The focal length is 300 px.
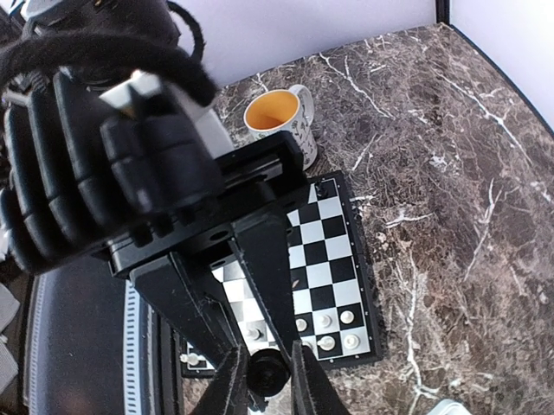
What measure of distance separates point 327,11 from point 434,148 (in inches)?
16.93

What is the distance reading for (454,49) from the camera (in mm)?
508

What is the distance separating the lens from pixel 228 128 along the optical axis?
0.616m

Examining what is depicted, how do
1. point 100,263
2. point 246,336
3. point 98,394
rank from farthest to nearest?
point 100,263 → point 98,394 → point 246,336

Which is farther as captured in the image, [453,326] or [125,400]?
[125,400]

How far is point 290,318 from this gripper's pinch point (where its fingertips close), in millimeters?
19

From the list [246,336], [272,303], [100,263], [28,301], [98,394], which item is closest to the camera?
[272,303]

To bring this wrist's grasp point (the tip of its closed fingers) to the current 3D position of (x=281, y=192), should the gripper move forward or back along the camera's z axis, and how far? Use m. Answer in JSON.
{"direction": "forward", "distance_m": 0.036}

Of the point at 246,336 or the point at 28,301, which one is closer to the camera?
the point at 246,336

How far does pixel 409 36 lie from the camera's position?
1.878ft

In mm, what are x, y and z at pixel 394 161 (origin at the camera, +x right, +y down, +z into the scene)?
(200, -74, 440)

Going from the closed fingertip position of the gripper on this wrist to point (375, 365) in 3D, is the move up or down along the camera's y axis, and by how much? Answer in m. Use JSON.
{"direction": "down", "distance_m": 0.143}

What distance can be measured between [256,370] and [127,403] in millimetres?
484

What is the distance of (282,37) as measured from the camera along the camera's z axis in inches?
25.48

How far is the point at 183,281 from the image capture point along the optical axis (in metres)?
0.106

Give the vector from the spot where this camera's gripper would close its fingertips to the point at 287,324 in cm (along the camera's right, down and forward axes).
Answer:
(0.7, -0.8, 1.3)

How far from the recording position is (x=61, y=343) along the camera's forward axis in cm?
50.3

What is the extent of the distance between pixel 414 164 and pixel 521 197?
0.603 feet

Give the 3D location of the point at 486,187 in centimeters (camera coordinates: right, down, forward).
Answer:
(32.7, -3.1, 36.2)

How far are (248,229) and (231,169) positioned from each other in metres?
0.027

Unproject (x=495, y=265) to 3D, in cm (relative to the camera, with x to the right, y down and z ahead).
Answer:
(30.2, 7.7, 31.1)

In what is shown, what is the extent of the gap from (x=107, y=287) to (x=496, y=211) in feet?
2.280

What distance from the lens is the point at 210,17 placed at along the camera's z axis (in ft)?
1.919

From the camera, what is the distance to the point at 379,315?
34.5cm

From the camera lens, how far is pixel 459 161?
1.307ft

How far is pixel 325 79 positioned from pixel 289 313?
58.7cm

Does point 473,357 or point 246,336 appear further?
point 246,336
